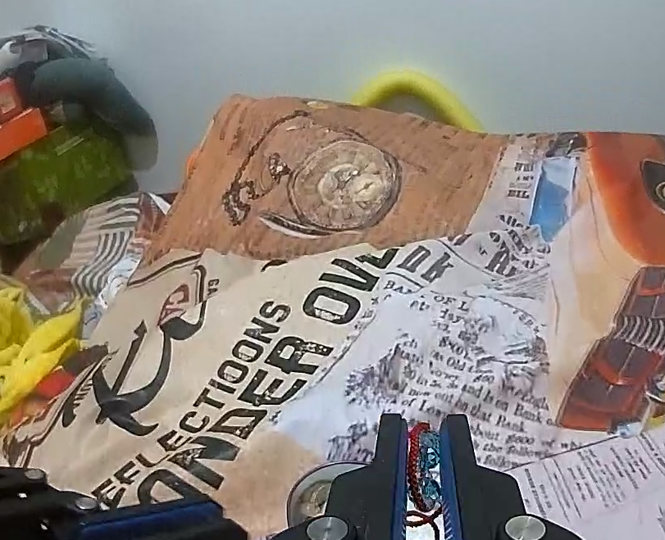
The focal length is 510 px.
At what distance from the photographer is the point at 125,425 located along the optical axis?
0.979 ft

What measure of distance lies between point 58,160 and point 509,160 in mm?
1392

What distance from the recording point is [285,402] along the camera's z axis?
288 mm

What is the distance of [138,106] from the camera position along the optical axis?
159.5 cm

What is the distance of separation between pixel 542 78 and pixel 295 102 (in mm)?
804

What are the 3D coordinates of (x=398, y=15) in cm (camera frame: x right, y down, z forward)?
(15.3, -68.1, 122.2)

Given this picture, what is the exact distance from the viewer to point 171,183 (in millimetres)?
1784

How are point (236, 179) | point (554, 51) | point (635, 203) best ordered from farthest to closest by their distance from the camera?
point (554, 51)
point (236, 179)
point (635, 203)

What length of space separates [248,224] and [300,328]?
0.789 feet

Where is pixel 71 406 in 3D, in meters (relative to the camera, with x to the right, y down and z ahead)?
(-0.190, 0.092, 0.319)

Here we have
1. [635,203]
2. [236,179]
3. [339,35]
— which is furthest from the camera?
[339,35]

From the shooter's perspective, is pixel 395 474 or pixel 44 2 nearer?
pixel 395 474

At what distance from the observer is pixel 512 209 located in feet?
1.896

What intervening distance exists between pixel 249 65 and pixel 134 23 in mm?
469

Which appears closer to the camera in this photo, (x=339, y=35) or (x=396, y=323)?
(x=396, y=323)

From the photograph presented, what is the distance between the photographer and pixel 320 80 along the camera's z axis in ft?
4.599

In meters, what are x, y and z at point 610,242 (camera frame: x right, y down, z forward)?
(0.279, -0.032, 0.457)

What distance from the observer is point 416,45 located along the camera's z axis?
125.3 cm

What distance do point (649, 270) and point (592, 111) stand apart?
96.4cm

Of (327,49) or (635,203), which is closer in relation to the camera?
(635,203)

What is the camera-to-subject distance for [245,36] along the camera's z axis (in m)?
1.389

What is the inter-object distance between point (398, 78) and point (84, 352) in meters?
1.075

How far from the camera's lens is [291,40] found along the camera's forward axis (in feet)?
4.454
